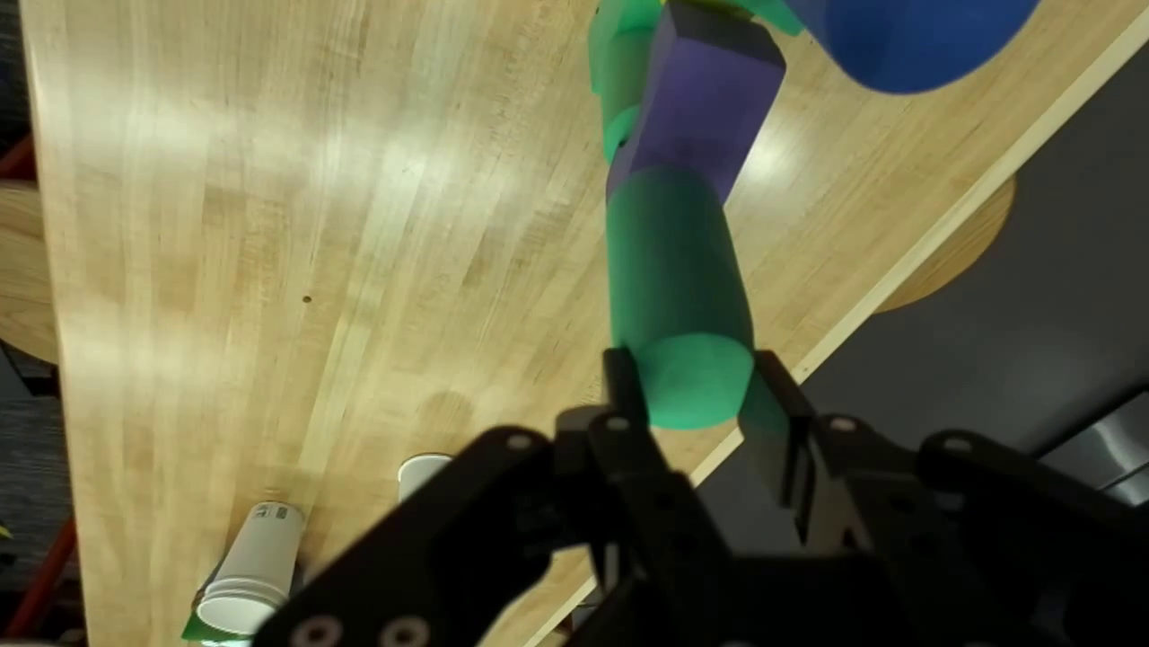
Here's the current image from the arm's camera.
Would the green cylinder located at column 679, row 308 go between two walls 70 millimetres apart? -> Yes
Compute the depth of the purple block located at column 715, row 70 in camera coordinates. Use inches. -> Maybe 8.0 inches.
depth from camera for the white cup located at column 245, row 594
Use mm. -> 627 millimetres.
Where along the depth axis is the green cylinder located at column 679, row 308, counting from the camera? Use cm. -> Around 15.8 centimetres.
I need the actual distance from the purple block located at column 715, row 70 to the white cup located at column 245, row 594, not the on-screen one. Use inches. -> I'd say 25.5 inches.
